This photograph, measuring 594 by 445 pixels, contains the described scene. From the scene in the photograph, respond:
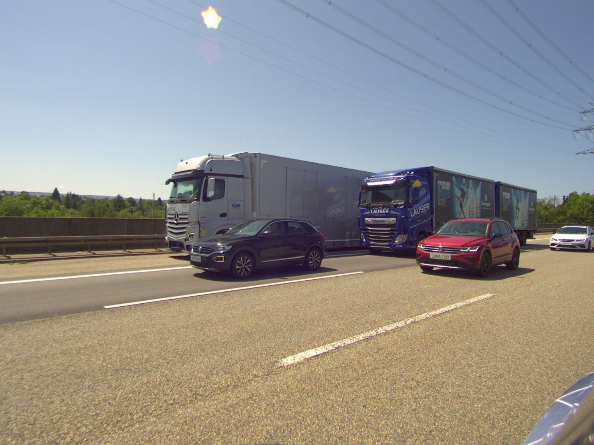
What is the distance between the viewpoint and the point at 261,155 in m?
14.6

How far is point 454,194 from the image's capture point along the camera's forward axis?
18493mm

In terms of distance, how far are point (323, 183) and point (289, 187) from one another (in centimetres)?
221

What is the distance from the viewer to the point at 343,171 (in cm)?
1826

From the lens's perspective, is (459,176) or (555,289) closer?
(555,289)

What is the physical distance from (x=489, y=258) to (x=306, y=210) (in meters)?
7.79

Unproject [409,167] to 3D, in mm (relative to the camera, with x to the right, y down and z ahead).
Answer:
(5107, -2430, 17138)

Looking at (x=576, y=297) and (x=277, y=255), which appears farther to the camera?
(x=277, y=255)

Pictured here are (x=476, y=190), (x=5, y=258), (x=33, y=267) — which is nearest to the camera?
(x=33, y=267)

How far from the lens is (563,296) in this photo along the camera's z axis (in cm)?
775

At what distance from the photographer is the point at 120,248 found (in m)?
15.2

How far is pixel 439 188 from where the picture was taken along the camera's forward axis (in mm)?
17364

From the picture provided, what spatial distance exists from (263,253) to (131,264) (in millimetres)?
4935

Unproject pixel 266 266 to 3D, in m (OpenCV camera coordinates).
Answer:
(-0.82, 1.13, 9.79)

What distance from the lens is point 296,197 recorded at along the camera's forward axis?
629 inches

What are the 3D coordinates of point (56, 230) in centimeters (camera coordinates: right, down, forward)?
(-927, 28, 1365)

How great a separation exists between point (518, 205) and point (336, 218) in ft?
47.0

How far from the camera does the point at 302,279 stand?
9.47 metres

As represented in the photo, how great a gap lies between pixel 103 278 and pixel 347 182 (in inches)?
493

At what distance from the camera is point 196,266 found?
931 centimetres

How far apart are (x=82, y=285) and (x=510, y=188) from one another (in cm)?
2439

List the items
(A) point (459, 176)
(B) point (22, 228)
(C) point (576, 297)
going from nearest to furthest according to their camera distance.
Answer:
(C) point (576, 297), (B) point (22, 228), (A) point (459, 176)
